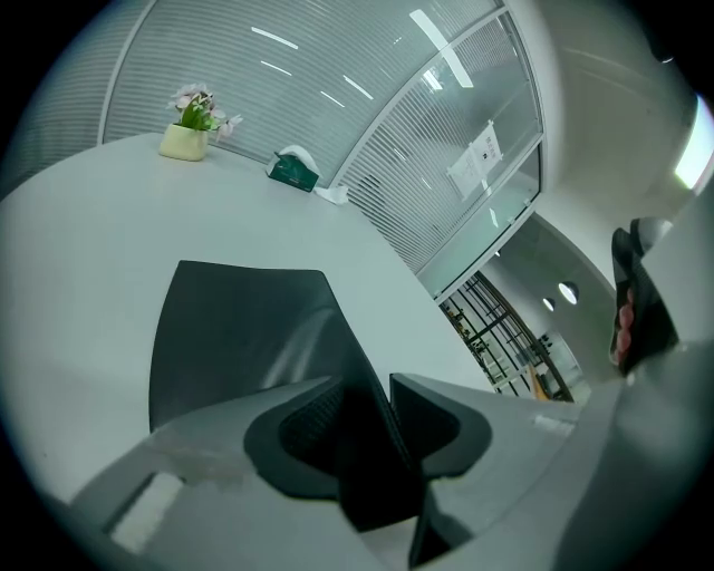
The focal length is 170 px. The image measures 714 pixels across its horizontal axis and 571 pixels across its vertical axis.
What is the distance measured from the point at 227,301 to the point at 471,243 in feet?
6.390

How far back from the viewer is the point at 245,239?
19.0 centimetres

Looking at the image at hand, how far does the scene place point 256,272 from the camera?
145mm

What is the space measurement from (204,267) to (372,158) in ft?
2.635

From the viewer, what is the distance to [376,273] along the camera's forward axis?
34.9cm

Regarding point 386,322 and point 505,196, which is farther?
point 505,196

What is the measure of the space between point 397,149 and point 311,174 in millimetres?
466

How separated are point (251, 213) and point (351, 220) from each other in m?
0.378

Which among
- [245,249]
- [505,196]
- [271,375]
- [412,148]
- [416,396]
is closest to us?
[416,396]

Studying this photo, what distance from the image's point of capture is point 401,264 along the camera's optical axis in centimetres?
51.7

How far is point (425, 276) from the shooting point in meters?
1.643

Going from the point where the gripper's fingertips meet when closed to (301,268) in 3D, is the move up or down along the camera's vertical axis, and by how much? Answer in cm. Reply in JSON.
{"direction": "up", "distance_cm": 8.3}

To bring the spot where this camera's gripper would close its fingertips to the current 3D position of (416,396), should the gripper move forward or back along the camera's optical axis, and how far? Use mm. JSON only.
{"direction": "back", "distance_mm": 41}

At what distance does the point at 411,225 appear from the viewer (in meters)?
1.035

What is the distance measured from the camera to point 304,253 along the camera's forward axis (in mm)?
245

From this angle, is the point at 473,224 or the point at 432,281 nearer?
the point at 473,224

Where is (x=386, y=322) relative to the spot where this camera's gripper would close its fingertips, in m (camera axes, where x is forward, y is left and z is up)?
(0.134, -0.031, 0.005)

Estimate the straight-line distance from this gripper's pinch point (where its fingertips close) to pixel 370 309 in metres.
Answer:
0.137

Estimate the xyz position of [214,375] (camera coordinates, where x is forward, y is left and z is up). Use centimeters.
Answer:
(8.8, 10.1, -6.0)

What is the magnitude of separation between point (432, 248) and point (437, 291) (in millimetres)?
938

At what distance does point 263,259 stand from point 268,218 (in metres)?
0.120

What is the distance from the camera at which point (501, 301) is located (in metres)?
1.678

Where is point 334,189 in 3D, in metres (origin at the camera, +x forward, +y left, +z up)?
(0.597, 0.102, 0.397)

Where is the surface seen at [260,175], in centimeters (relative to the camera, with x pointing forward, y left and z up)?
(39.4, 29.1, 33.6)

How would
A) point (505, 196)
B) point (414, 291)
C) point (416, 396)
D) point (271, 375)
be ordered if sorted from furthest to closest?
point (505, 196)
point (414, 291)
point (271, 375)
point (416, 396)

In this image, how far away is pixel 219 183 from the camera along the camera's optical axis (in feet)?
0.786

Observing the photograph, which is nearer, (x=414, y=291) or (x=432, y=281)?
(x=414, y=291)
